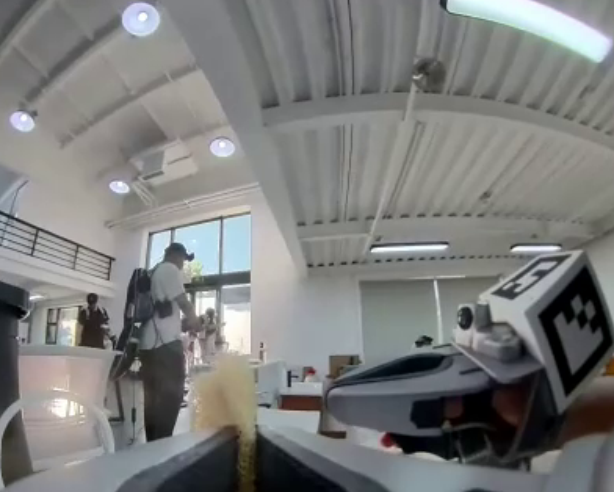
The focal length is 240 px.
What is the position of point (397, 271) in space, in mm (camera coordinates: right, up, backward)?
(1880, -484, -4962)

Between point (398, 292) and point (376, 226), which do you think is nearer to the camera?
point (376, 226)

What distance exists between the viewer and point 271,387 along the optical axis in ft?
5.79

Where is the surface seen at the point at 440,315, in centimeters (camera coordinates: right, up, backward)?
(282.5, -129.3, -464.5)

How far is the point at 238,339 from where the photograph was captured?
4507 millimetres

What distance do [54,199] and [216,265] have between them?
13.941ft

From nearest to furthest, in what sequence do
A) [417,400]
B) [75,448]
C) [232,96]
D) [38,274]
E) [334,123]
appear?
[417,400] → [75,448] → [232,96] → [334,123] → [38,274]

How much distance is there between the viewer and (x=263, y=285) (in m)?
4.79

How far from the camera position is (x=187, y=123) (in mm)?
4227

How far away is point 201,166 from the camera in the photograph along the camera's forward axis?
16.922ft

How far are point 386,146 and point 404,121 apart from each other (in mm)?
511

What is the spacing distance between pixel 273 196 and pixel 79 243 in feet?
17.42

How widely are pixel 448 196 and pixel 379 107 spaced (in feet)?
5.89

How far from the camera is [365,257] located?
481.6 cm

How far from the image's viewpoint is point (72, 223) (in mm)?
3926

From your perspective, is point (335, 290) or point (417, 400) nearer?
point (417, 400)

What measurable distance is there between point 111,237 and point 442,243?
24.397ft

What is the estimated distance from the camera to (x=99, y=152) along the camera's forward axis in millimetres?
4268

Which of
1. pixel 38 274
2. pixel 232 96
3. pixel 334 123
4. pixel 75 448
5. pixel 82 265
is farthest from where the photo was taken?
pixel 82 265

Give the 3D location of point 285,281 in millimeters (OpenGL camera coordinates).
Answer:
(-422, -720, -4837)

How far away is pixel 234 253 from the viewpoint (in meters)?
5.30

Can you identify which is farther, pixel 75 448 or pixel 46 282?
pixel 46 282

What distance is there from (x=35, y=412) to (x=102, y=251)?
20.431ft
